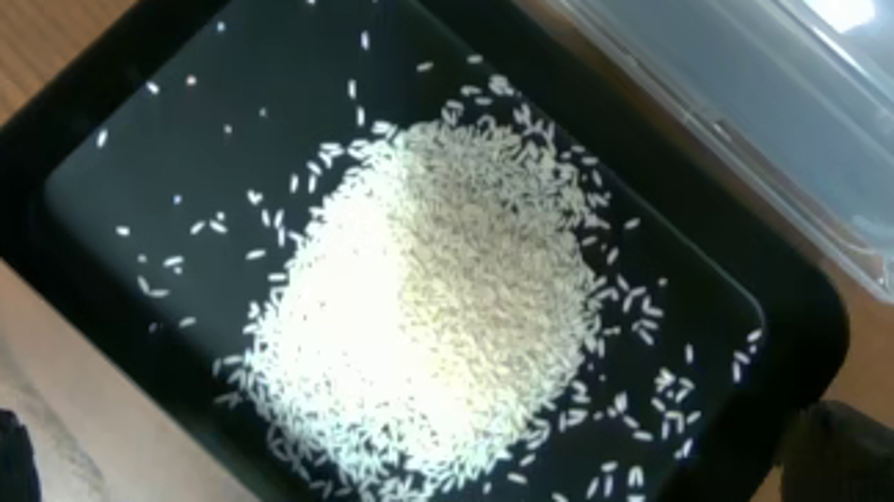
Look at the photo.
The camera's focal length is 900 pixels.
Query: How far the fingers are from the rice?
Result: 24.6 cm
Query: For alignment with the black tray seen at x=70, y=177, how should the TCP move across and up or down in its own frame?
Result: Left: 12.5 cm, down: 8.9 cm
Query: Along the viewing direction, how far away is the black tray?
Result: 33.4 cm
